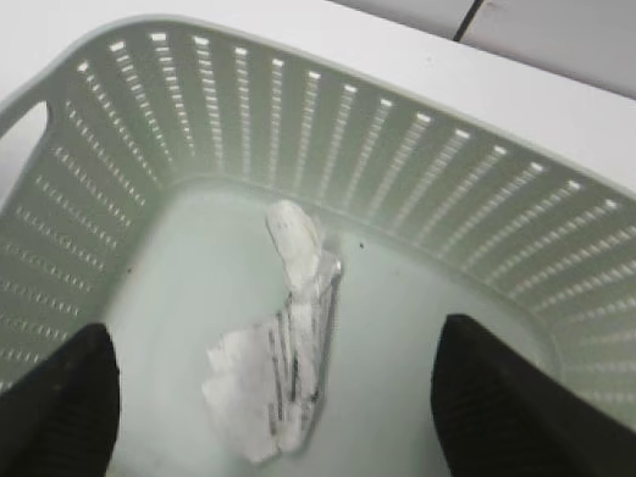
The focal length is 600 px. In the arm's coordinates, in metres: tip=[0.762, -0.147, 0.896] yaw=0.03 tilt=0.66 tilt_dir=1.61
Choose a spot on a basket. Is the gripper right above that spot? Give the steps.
Basket: pixel (186, 123)
Going straight down, the gripper lands at: (277, 375)
Error right in the image ≈ -0.032 m
Error up in the image ≈ 0.089 m
Image right, in the arm's axes = (cos(yaw), sin(yaw)) = (cos(0.03), sin(0.03)) = (1.000, 0.030)
Image up, in the arm's axes = (-sin(yaw), cos(yaw)) = (-0.030, 1.000)
Move = error right × image right + error up × image up = -0.032 × (1.000, 0.030) + 0.089 × (-0.030, 1.000) = (-0.035, 0.088) m
New position = tip + move = (0.762, -0.147) + (-0.035, 0.088) = (0.727, -0.059) m
Distance to move = √((-0.035)² + 0.088²) = 0.095 m
Lined up (within 0.02 m)? 0.095 ≥ 0.02, so no
